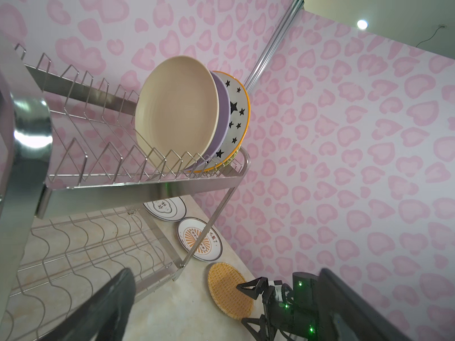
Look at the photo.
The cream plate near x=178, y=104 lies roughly 31.9 cm from the fingertips.
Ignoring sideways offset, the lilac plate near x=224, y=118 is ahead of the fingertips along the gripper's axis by 27.6 cm.
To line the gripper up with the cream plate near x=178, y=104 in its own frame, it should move 7.9 cm to the left and 3.1 cm up.
